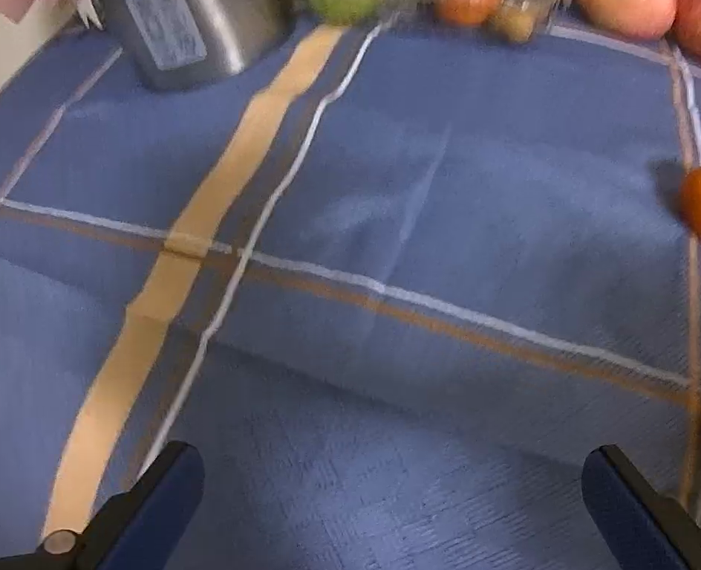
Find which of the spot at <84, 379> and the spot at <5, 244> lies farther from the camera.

the spot at <5, 244>

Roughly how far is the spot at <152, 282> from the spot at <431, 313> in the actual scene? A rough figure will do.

approx. 12 cm

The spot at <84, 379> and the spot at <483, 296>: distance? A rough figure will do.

approx. 17 cm

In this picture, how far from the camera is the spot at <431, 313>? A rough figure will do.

approx. 17 cm

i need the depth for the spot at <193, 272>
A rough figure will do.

approx. 19 cm

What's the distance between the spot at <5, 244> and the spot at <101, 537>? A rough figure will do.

approx. 26 cm

